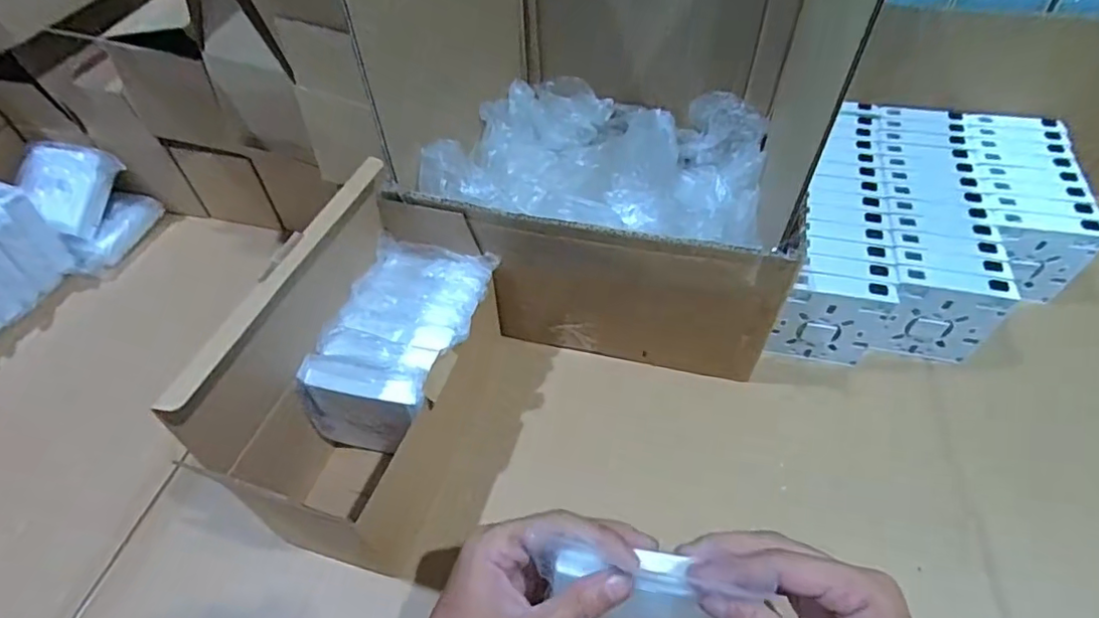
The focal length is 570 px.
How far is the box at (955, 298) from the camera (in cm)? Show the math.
Opposite edges: (896, 282), (1020, 300)
Physical span ≈ 10.4 cm
Span in the image = √((1020 − 896)² + (300 − 282)²) = 125 px
Depth = focal length × physical span / span in the image = 570 × 10.4 / 125 = 47.4 cm
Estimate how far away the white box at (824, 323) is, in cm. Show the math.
Opposite edges: (765, 348), (895, 288)
Physical span ≈ 11.9 cm
Span in the image = √((895 − 765)² + (348 − 288)²) = 143 px
Depth = focal length × physical span / span in the image = 570 × 11.9 / 143 = 47.4 cm
